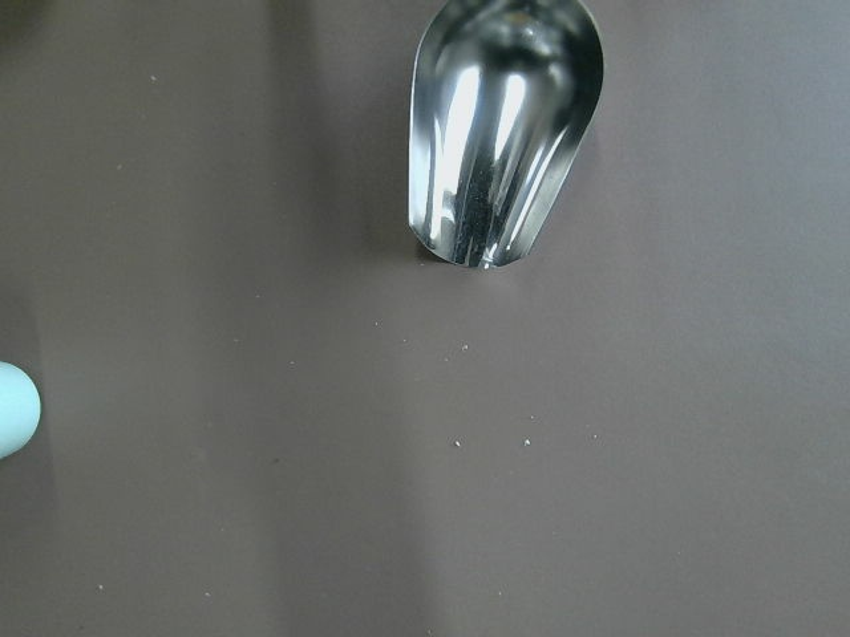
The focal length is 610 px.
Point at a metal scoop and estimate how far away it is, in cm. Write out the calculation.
Pixel: (509, 69)
Edges: (410, 127), (581, 136)
Apparent size = sqrt((581 - 410)^2 + (136 - 127)^2) = 171 px
Actual size: about 8.8 cm
Depth = focal length * actual size / apparent size = 610 * 8.8 / 171 = 31.4 cm
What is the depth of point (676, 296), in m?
0.342
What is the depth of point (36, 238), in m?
0.370
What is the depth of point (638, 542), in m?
0.342
